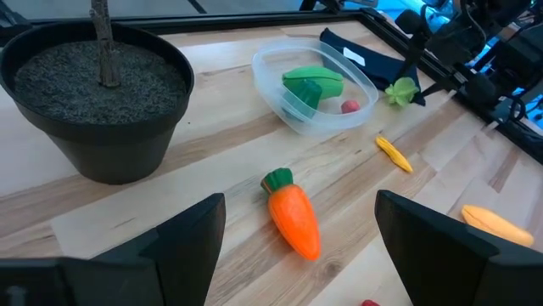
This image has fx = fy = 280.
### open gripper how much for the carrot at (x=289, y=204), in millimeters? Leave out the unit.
38

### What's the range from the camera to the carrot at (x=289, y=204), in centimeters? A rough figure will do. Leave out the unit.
26

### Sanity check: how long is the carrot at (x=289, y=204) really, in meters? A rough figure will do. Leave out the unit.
0.09

